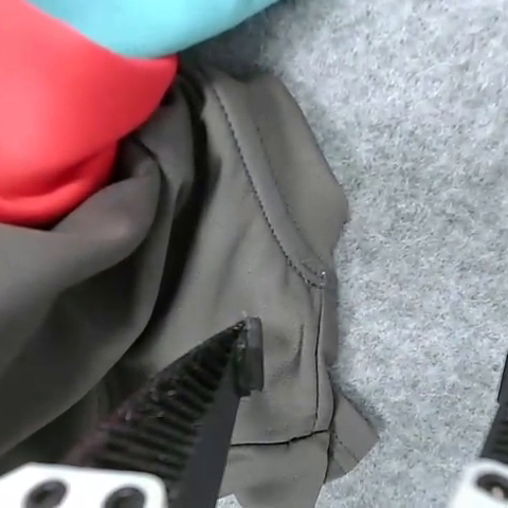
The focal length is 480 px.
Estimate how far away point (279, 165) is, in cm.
13.3
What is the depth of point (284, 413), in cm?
16.0
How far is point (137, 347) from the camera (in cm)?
13.9
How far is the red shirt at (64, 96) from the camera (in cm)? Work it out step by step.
Physical size ≈ 3.8 cm
Endpoints: (64, 24), (64, 213)
Apparent size = 213 - 24 = 189 px
Depth = focal length · physical size / apparent size = 480 · 3.8 / 189 = 9.7 cm
